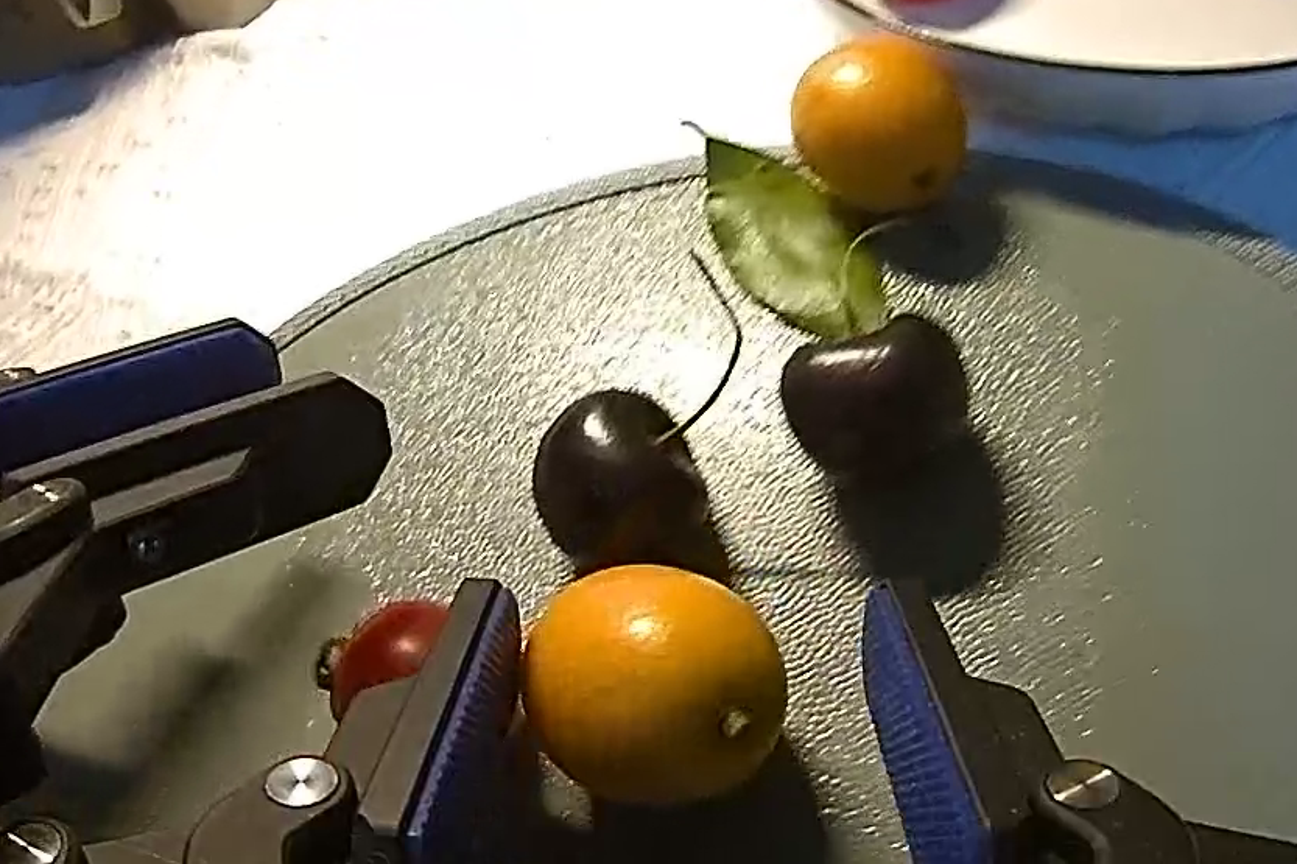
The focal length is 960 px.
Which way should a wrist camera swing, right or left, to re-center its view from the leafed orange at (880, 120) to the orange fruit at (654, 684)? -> Left.
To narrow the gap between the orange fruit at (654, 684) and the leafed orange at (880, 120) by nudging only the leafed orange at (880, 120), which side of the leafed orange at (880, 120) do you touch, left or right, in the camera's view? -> Right.
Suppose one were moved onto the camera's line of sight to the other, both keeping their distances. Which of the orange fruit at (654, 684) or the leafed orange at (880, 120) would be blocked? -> The leafed orange.
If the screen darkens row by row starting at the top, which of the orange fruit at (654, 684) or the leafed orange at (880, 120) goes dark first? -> The leafed orange.
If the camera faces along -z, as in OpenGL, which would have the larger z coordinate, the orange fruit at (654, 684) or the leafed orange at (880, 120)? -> The orange fruit.
